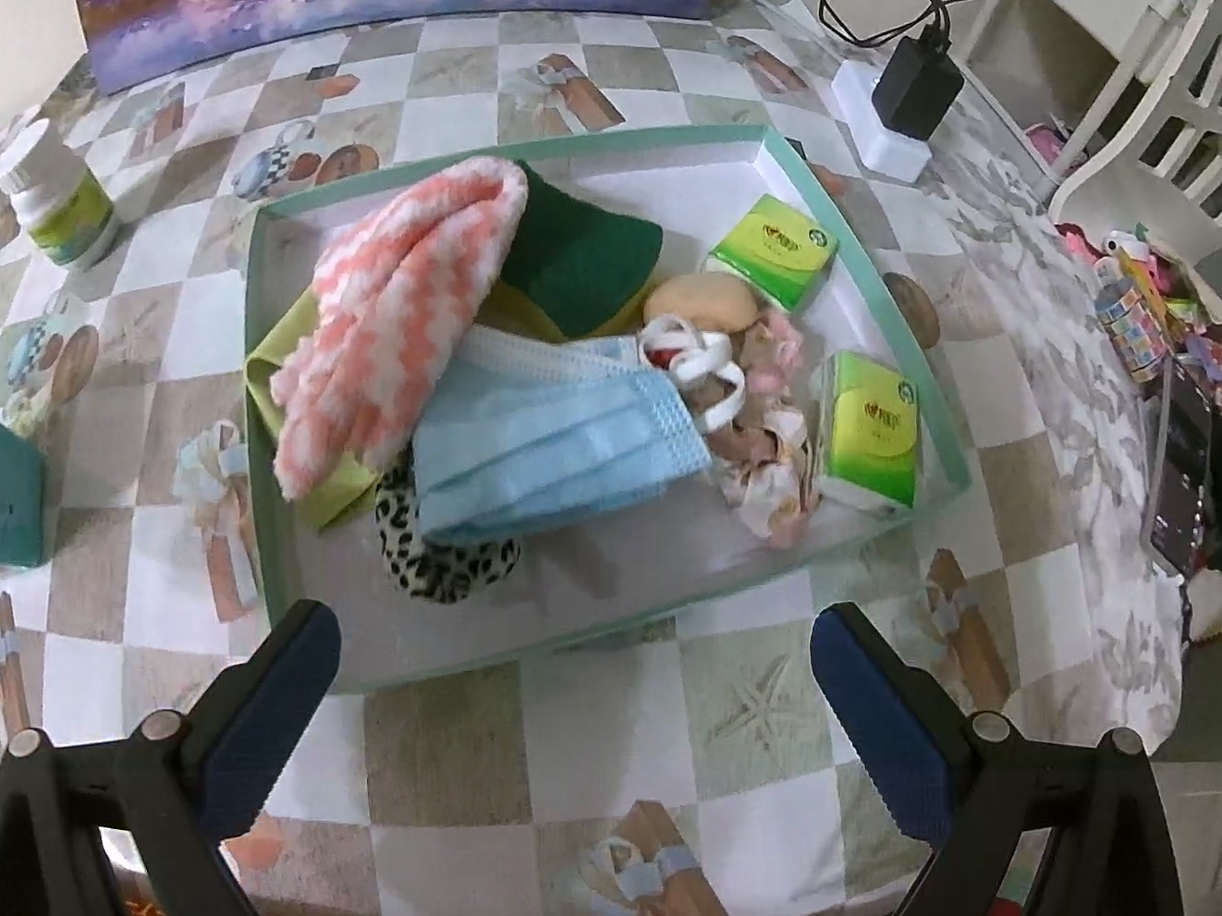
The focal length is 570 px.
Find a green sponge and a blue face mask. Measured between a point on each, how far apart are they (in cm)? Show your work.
Green sponge: at (578, 268), depth ≈ 22.8 cm
Blue face mask: at (531, 434), depth ≈ 16.1 cm
Gap in the image plane ≈ 7.1 cm
Depth gap = 22.8 − 16.1 = 6.7 cm
Distance = √(gap in the image plane² + depth gap²) = √(7.1² + 6.7²) = 9.8 cm
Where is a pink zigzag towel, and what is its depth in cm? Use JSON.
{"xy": [398, 288], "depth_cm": 17.8}
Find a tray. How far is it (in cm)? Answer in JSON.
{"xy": [598, 577], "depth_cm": 21.1}
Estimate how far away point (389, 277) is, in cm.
18.7
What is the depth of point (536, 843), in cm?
16.8
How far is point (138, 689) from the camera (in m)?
0.176
